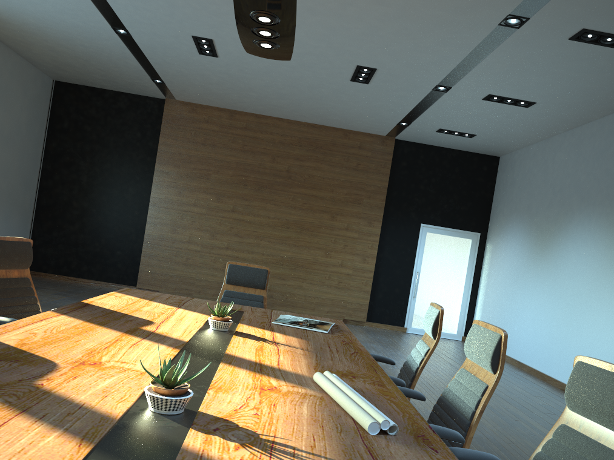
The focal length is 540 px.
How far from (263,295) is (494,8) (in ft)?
10.8

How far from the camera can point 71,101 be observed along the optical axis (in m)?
10.2

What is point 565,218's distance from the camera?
7.82 metres

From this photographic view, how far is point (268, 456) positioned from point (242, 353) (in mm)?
1214

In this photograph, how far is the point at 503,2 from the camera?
4747 mm

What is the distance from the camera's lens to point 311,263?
33.8ft

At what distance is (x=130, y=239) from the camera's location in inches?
402

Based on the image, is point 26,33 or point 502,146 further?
point 502,146

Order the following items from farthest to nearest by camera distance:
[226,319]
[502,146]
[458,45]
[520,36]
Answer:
[502,146], [458,45], [520,36], [226,319]

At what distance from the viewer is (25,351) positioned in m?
2.00

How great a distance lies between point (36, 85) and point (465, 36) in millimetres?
7583

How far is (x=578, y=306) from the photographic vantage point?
7.08m

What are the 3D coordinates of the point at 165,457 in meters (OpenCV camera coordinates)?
(-0.34, 0.55, 1.28)

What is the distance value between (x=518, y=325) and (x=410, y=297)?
2315 mm

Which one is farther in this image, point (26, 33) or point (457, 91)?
point (26, 33)

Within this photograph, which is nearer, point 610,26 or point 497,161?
point 610,26

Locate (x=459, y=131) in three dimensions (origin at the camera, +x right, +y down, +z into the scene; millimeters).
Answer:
(2605, -1675, 9245)

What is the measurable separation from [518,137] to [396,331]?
4.16m

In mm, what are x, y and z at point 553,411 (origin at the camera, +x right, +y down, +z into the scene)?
(2701, 1987, 5795)

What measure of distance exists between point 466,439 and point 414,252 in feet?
27.3

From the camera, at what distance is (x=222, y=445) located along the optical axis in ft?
4.57

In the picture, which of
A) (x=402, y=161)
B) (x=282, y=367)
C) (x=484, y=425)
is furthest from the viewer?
(x=402, y=161)

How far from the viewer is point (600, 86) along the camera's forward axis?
628cm
